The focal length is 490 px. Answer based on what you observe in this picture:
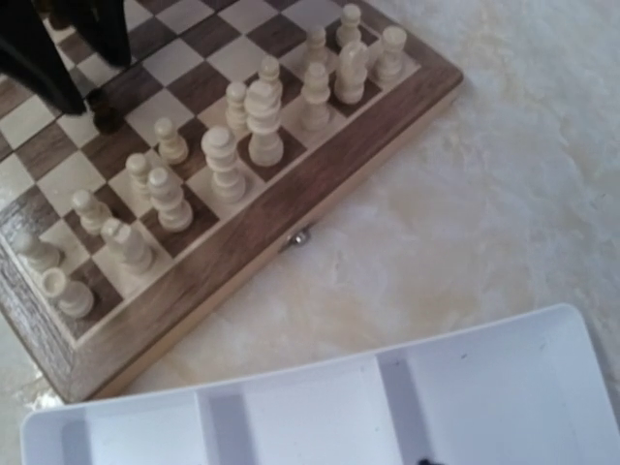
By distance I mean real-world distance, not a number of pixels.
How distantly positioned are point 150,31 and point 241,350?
20.7cm

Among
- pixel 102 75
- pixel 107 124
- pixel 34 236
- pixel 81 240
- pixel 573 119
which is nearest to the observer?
pixel 34 236

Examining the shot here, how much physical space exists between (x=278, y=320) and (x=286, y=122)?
108 millimetres

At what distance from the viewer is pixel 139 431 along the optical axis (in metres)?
0.225

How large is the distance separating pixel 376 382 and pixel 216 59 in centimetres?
20.6

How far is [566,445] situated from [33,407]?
275 mm

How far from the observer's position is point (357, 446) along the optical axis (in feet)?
0.740

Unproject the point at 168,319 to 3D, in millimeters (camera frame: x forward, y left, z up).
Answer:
(225, 64, -40)

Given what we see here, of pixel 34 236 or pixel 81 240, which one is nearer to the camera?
pixel 34 236

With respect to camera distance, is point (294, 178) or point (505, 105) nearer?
point (294, 178)

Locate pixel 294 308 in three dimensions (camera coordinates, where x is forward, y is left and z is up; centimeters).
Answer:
(25.4, 0.6, -3.9)

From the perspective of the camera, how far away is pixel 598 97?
32.0cm

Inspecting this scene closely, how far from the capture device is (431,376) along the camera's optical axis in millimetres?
240

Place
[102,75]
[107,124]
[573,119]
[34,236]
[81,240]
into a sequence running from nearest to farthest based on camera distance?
[34,236] < [81,240] < [107,124] < [102,75] < [573,119]

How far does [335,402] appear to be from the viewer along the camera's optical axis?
0.234 m

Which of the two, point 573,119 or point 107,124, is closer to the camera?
point 107,124

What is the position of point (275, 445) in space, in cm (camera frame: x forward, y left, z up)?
(22.5, 1.4, -10.1)

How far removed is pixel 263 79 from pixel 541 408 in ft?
0.746

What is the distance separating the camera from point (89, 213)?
0.224 metres

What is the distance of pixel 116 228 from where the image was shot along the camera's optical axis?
20.2cm

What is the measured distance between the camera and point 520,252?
27.0 cm

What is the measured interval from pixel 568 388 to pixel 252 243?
0.586ft

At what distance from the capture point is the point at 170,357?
24.2cm
